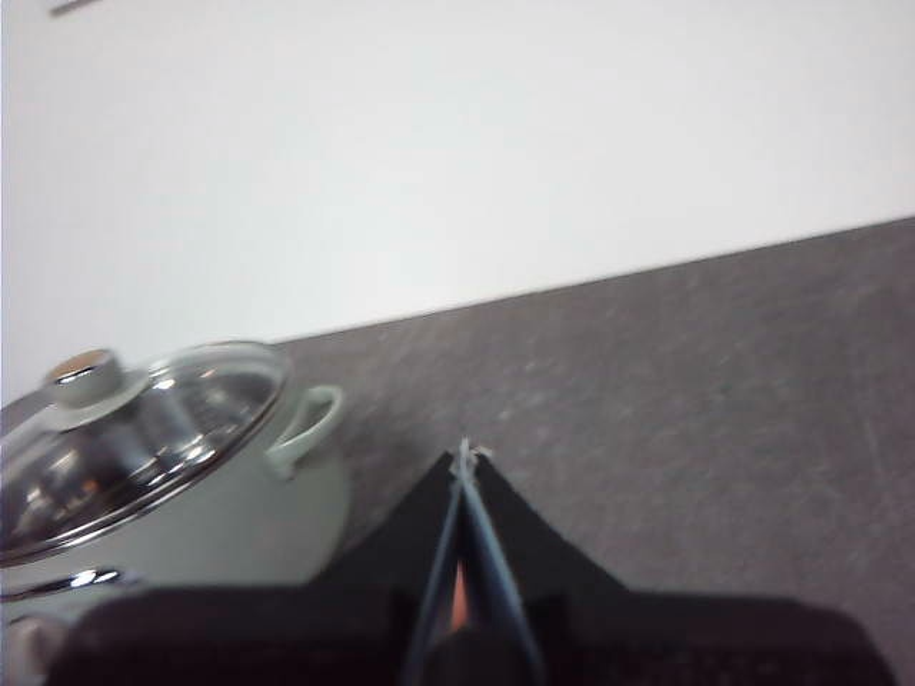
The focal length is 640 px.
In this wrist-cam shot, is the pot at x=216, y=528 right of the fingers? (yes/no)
No

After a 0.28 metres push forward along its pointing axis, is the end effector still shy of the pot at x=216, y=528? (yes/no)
No

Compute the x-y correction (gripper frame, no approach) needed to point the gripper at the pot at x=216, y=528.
0.143 metres to the left, 0.161 metres down

